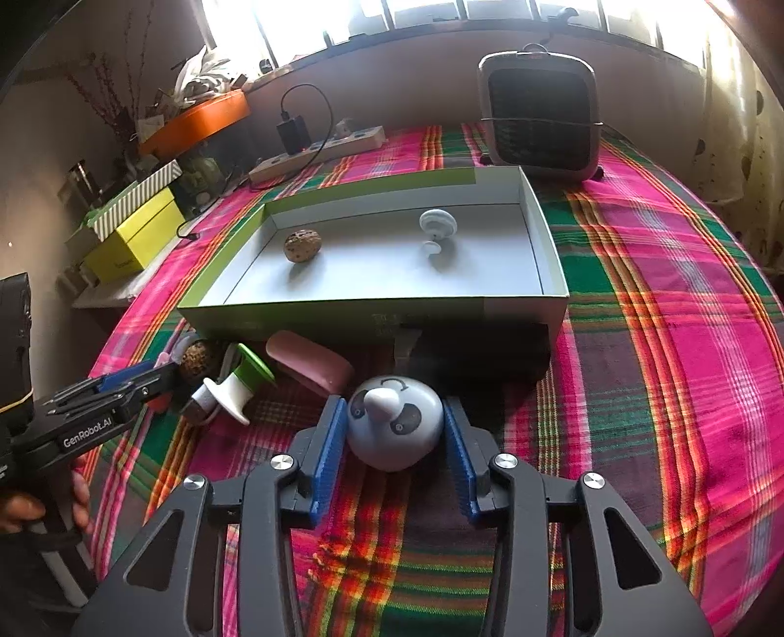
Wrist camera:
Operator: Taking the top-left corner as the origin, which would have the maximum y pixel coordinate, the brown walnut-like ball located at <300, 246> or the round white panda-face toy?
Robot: the round white panda-face toy
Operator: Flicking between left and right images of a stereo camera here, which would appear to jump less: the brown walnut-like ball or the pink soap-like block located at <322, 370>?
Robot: the brown walnut-like ball
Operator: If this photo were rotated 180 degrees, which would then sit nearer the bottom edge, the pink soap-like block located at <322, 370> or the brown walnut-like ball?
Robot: the brown walnut-like ball
